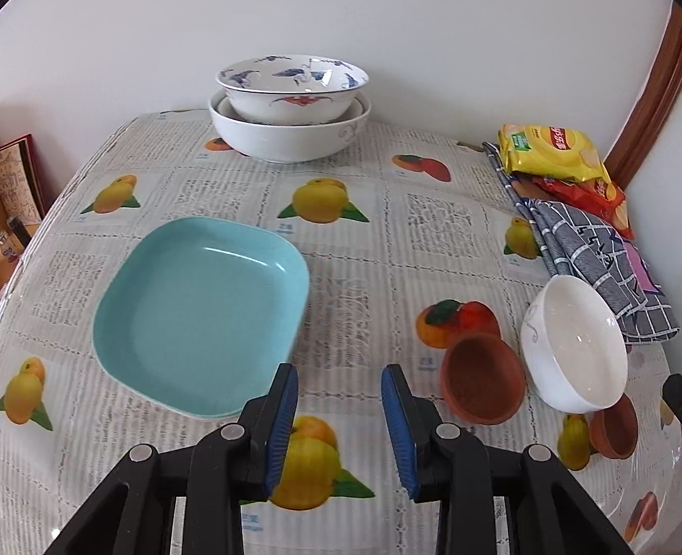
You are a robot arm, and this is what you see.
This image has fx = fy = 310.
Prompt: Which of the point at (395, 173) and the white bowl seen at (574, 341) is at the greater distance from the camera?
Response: point at (395, 173)

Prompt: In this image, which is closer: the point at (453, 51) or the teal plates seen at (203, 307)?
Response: teal plates seen at (203, 307)

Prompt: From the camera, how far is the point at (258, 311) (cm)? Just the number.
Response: 22.2

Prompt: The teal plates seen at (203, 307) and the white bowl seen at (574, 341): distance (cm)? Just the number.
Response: 33.0

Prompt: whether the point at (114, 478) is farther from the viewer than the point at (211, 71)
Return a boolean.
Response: false

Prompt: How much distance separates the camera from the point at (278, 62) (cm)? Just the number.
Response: 35.8

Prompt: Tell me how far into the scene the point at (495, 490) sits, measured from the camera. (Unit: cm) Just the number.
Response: 5.9

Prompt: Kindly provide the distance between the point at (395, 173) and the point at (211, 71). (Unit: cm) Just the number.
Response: 33.2

